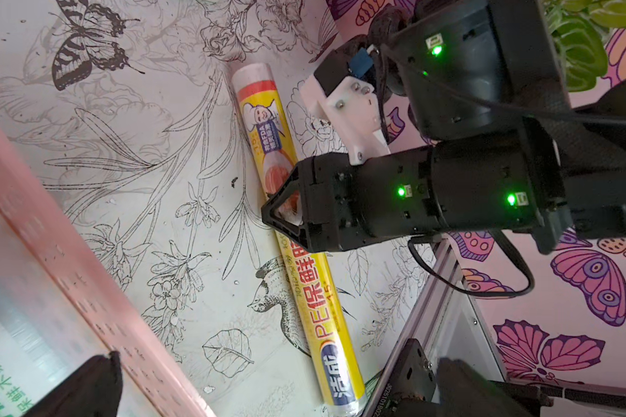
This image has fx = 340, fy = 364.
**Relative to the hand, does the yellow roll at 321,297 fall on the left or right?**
right

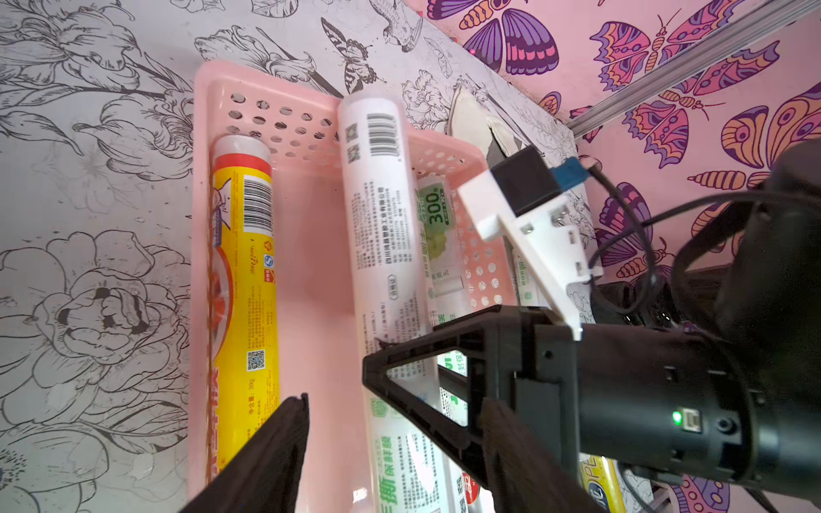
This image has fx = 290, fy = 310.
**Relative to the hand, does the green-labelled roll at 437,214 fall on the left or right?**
right

